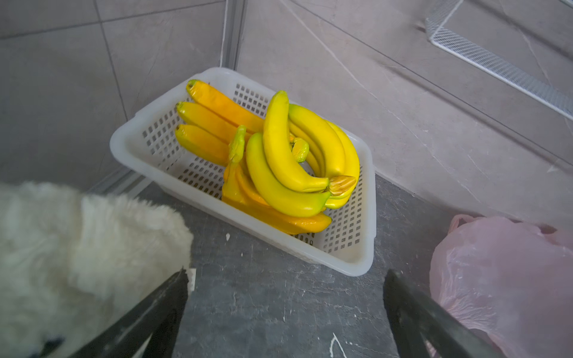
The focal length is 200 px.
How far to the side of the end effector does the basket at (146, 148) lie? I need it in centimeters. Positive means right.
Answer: -18
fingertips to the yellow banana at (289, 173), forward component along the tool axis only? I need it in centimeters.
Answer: 17
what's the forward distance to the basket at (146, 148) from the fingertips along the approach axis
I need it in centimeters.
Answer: 18
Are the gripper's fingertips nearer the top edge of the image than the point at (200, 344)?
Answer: Yes
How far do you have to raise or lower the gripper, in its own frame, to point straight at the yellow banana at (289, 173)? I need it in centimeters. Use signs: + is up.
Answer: -3
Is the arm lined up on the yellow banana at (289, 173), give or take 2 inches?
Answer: Yes
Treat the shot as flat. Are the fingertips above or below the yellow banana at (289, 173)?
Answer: Below
